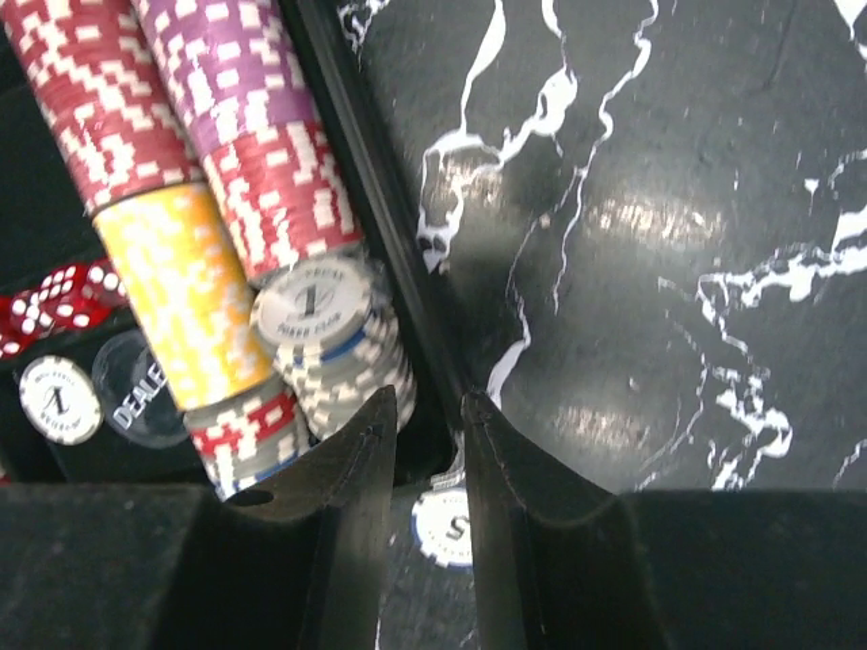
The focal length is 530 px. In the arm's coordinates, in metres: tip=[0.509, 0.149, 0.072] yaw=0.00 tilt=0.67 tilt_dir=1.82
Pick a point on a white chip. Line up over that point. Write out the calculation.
White chip: pixel (446, 520)
Spot straight below the gripper: (442, 377)
Error right in the picture ≈ -0.004 m
Error up in the picture ≈ -0.071 m
Picture right, in the arm's axes = (cos(yaw), sin(yaw)) = (cos(0.00), sin(0.00)) = (1.000, 0.000)
Picture up, in the arm's axes = (-sin(yaw), cos(yaw)) = (0.000, 1.000)
Move = error right × picture right + error up × picture up = -0.004 × (1.000, 0.000) + (-0.071) × (0.000, 1.000) = (-0.004, -0.071) m
Target = tip + move = (0.509, 0.149) + (-0.004, -0.071) = (0.505, 0.078) m
Length of the move = √((-0.004)² + (-0.071)²) = 0.071 m
Lined up already (within 0.02 m)? 0.071 ≥ 0.02, so no
